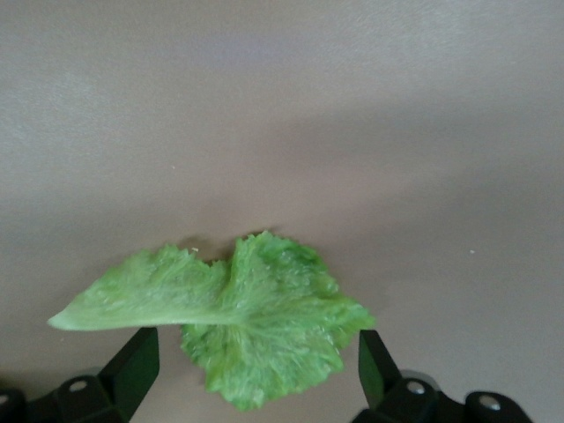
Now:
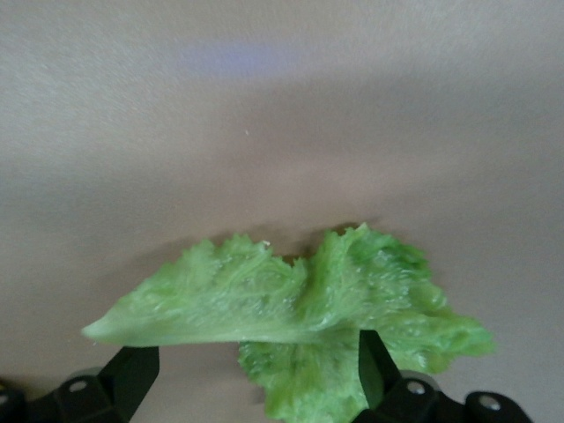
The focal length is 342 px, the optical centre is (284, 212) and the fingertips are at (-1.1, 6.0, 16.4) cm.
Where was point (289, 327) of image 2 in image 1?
[211, 312]
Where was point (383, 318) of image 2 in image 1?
[288, 303]
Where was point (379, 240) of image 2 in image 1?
[280, 243]
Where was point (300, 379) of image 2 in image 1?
[228, 357]
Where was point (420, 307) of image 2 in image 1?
[319, 294]
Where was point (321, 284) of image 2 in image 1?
[233, 278]
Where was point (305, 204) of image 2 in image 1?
[222, 219]
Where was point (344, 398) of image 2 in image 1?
[265, 370]
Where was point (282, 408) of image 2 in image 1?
[216, 381]
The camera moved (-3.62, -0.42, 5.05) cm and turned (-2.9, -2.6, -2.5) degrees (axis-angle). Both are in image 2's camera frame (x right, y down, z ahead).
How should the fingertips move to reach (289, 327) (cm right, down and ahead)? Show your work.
Same point in image 1: (211, 312)
Lens distortion: small
Without the rotation = (211, 312) rotated by (2.9, 2.6, 2.5) degrees = (224, 290)
Shift in x = 224 - 289 = -65 px
Pixels from centre = 224 - 284 = -60 px
Depth = (focal length × move right - pixels from centre × move ahead) / shift = (342 × (-3.62) - (-60) × 5.05) / (-65) = (-1238.04 - (-303)) / (-65) = -935.04 / (-65) = 14.4 cm
Right of the camera = (x - centre x) × depth / focal length = (289 - 284) × 14.4 / 342 = 0.2 cm
Down from the camera = (y - centre y) × depth / focal length = (327 - 212) × 14.4 / 342 = 4.8 cm
Offset = (right, down, depth) - fingertips = (0.2, 4.8, 14.4) - (-1.1, 6.0, 16.4) = (1.3, -1.2, -2.0) cm
Between the fingers? maybe
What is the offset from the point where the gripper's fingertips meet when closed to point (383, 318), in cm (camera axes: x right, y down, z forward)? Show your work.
Same point in image 1: (288, 303)
Lens distortion: small
Without the rotation = (288, 303) rotated by (2.9, 2.6, 2.5) degrees = (300, 285)
Shift in x = 300 - 383 = -83 px
Pixels from centre = 300 - 284 = 16 px
Depth = (focal length × move right - pixels from centre × move ahead) / shift = (342 × (-3.62) - 16 × 5.05) / (-83) = (-1238.04 - 80.8) / (-83) = -1318.84 / (-83) = 15.9 cm
Right of the camera = (x - centre x) × depth / focal length = (383 - 284) × 15.9 / 342 = 4.6 cm
Down from the camera = (y - centre y) × depth / focal length = (318 - 212) × 15.9 / 342 = 4.9 cm
Offset = (right, down, depth) - fingertips = (4.6, 4.9, 15.9) - (-1.1, 6.0, 16.4) = (5.7, -1.1, -0.5) cm
Between the fingers? no
